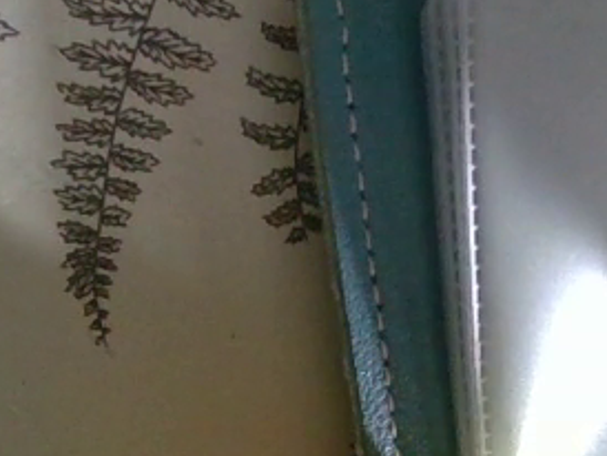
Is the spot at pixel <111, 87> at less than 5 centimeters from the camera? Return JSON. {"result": false}
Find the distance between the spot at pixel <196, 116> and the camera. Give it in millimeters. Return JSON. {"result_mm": 89}
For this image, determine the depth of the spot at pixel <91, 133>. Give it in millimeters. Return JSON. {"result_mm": 87}
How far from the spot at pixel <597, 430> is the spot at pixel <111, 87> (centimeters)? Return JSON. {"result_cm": 6.5}
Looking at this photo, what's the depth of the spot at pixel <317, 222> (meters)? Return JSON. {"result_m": 0.094}
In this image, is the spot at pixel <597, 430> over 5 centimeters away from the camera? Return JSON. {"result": true}
